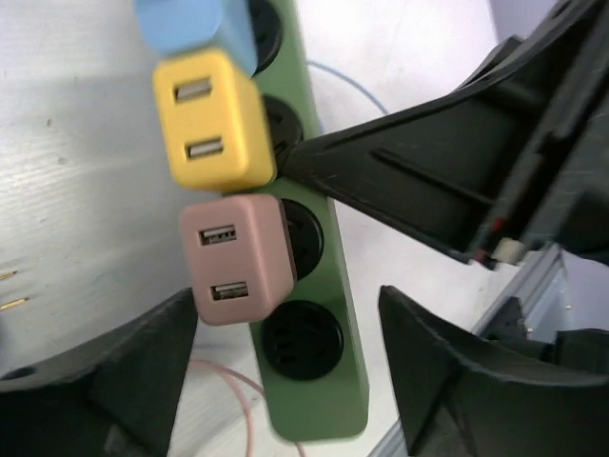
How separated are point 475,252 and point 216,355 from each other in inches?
6.56

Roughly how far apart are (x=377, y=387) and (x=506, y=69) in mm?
276

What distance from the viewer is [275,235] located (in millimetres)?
129

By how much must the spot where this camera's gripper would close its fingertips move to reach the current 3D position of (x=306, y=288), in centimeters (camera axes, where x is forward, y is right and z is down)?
(0.1, 0.7, -0.2)

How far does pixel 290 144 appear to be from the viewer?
147mm

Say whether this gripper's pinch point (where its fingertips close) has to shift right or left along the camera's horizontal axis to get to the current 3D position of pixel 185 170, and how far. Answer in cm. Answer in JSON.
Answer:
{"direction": "left", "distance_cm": 2.9}

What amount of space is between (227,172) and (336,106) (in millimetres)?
218

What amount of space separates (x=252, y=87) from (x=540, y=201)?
0.112m

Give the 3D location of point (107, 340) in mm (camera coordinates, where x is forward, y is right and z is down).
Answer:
(94, -52, 28)

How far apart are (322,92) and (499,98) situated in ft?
0.611

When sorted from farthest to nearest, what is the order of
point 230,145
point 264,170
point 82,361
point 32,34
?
point 32,34
point 264,170
point 230,145
point 82,361

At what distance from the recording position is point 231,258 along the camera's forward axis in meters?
0.113

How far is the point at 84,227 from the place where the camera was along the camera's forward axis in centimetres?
18.7

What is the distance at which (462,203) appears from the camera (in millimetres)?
141

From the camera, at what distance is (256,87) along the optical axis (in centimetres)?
14.7

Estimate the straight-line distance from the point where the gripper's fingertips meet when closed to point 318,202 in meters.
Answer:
0.038

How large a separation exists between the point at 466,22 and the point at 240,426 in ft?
1.671

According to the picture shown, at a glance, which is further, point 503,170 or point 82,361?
point 503,170

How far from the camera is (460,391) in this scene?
0.245ft

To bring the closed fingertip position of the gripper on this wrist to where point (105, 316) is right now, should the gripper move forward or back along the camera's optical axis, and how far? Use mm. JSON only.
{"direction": "forward", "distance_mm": 43}

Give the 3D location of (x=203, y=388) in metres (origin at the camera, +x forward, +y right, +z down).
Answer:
(0.223, -0.065, 0.095)

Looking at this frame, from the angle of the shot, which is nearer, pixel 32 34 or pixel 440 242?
pixel 440 242

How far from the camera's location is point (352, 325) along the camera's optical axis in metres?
0.156

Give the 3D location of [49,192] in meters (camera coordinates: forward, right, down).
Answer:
(0.178, -0.127, -0.019)

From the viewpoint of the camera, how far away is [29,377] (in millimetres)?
71

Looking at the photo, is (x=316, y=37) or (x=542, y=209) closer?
(x=542, y=209)

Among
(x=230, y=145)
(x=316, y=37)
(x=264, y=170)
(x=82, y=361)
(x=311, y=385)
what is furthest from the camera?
(x=316, y=37)
